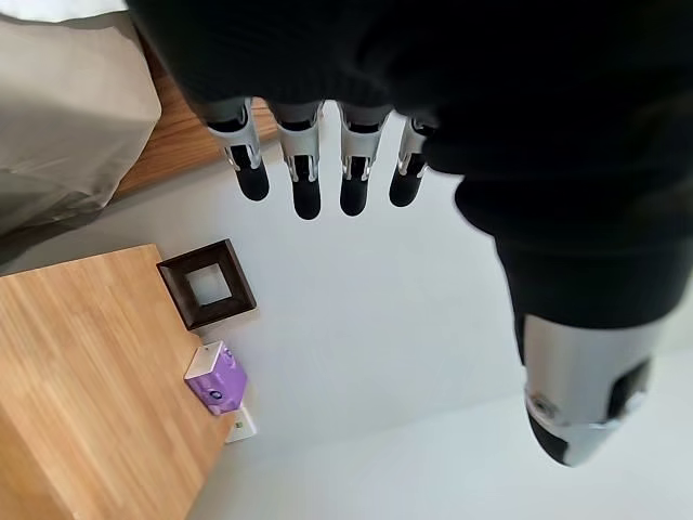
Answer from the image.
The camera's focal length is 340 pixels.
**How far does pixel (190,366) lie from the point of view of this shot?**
60.6cm.

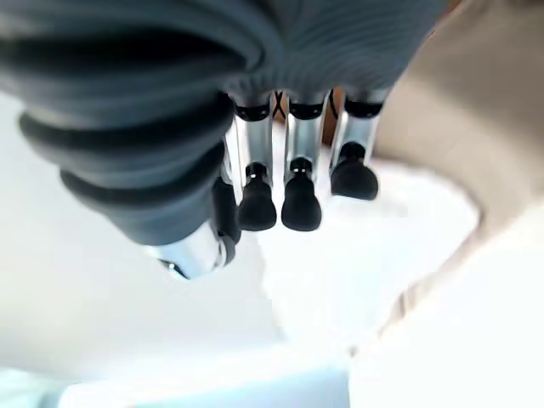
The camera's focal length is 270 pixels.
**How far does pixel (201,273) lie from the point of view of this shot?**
10.1cm.

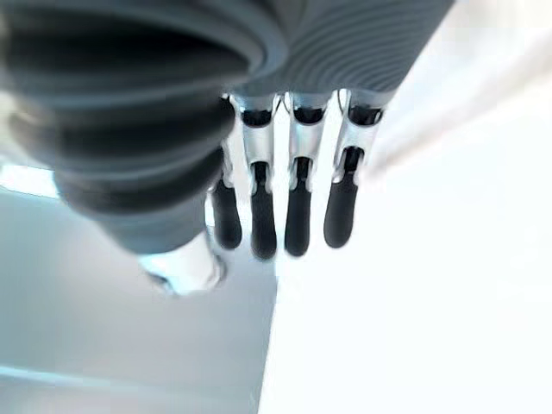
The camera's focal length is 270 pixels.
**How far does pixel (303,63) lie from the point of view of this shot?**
6.8cm.

